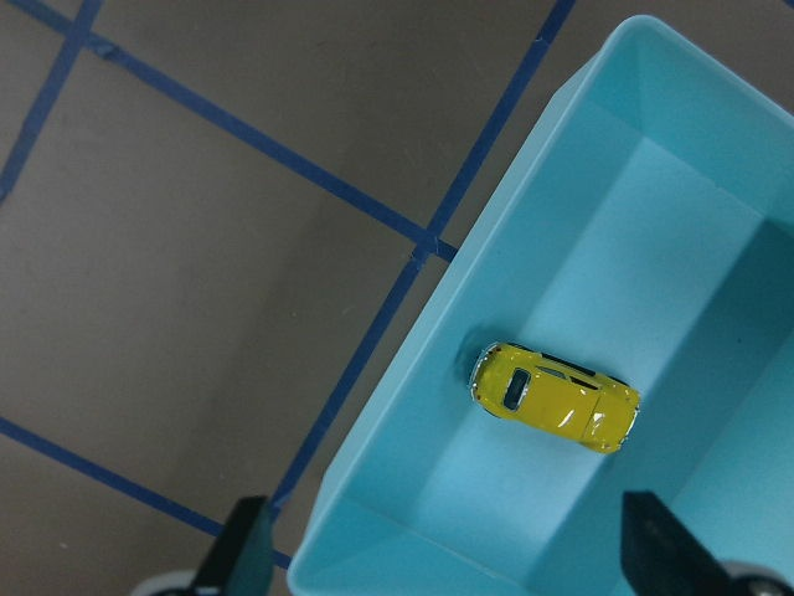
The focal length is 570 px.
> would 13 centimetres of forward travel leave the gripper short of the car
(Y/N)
Y.
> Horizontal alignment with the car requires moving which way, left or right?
Right.
